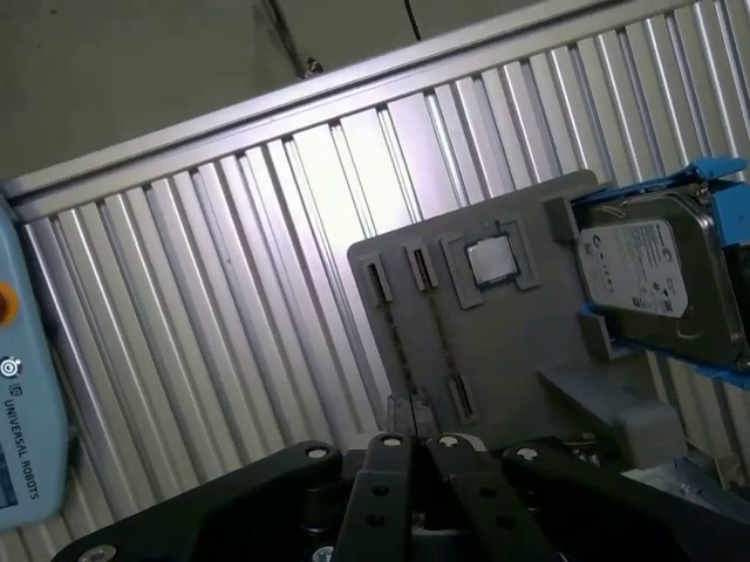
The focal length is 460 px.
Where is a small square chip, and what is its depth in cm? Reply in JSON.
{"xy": [490, 261], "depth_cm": 35.4}
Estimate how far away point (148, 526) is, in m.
0.08
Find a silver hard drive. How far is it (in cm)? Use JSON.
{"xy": [650, 275], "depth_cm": 27.4}
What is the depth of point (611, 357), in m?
0.33
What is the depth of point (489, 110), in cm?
36.5
